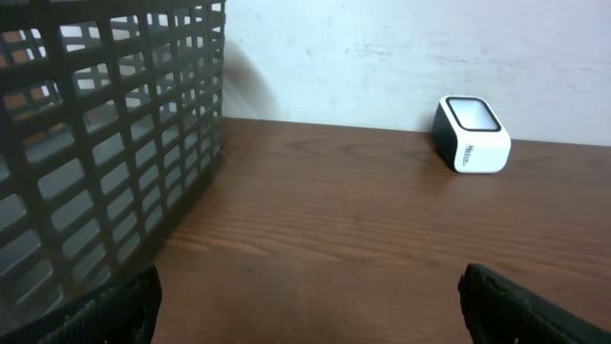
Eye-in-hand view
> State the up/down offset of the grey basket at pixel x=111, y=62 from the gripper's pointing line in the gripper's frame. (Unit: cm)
up by 5.0 centimetres
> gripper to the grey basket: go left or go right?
left
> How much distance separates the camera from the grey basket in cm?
19.0 centimetres
